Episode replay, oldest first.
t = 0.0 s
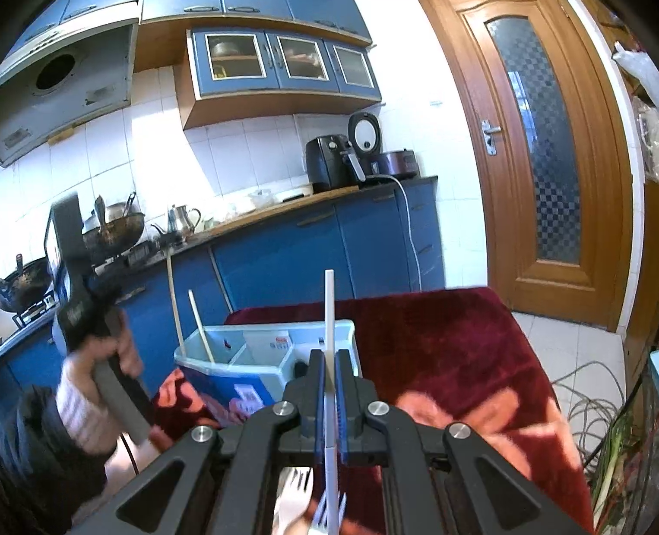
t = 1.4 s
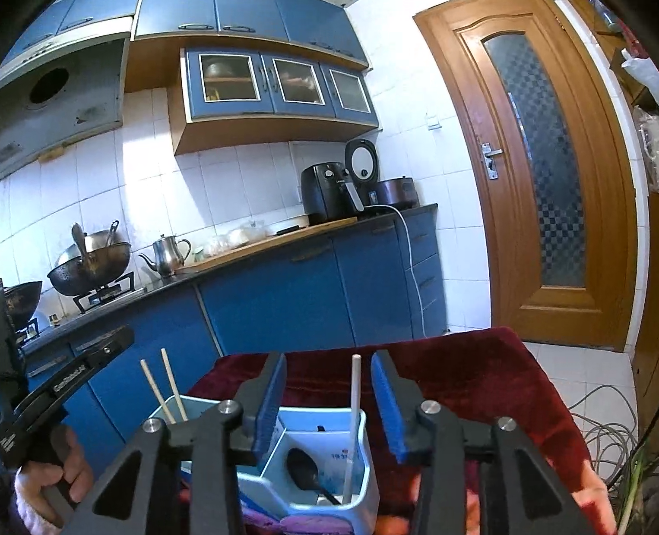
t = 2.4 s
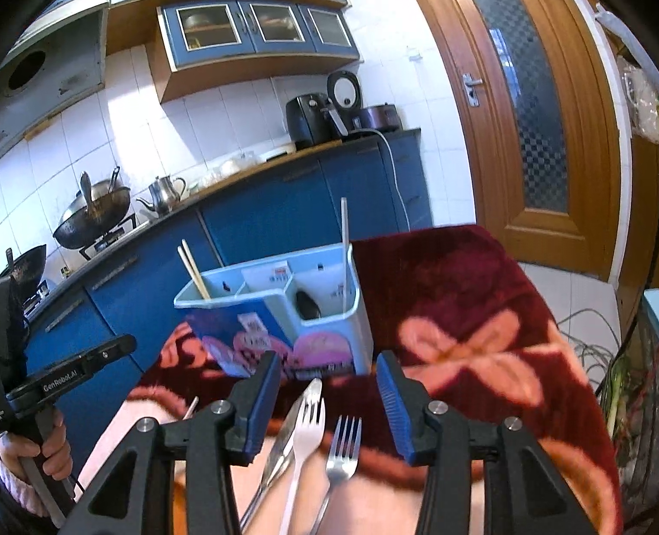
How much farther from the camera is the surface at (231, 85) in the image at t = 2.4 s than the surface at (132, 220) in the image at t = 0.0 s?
42.5cm

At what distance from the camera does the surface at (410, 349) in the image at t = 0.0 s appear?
33.8cm

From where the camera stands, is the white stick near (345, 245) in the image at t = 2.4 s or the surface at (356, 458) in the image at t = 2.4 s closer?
the surface at (356, 458) in the image at t = 2.4 s

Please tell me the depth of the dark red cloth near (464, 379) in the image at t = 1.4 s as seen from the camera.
29.0cm

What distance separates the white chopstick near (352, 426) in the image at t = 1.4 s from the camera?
15.0cm

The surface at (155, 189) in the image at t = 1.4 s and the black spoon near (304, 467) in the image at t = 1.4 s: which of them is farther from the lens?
the surface at (155, 189) in the image at t = 1.4 s

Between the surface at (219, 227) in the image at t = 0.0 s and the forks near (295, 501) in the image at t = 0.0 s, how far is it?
67.6cm

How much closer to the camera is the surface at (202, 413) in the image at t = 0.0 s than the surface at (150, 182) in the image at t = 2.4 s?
61.9cm

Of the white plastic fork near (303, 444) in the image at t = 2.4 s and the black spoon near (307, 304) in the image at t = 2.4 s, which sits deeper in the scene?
the black spoon

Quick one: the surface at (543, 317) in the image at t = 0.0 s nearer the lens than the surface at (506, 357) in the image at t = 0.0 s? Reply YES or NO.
NO

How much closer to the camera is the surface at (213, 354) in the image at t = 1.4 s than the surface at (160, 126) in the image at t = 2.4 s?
27.7cm

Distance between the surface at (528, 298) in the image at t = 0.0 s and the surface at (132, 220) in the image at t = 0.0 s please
177.4cm

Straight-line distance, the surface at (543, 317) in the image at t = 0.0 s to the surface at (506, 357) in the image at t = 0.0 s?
128.2cm

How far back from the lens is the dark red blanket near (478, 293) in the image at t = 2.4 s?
28.4cm

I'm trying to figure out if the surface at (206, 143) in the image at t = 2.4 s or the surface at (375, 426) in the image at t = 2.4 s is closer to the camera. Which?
the surface at (375, 426) in the image at t = 2.4 s

